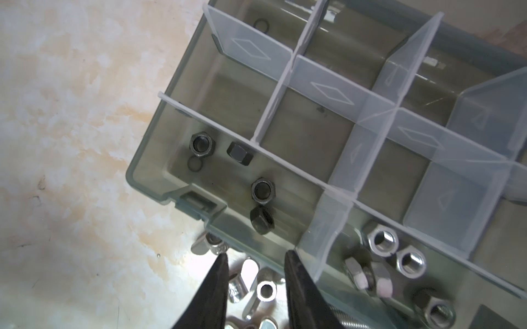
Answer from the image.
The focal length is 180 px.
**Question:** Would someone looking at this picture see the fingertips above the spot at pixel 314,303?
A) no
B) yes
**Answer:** B

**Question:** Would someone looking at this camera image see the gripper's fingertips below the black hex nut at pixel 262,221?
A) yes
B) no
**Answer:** A

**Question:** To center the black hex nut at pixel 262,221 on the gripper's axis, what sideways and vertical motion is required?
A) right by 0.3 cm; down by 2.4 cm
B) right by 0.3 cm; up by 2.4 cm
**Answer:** A

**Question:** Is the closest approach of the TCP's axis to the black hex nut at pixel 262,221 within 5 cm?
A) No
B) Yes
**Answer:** B

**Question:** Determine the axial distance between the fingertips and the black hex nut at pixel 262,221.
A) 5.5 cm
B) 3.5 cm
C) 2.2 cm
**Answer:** A

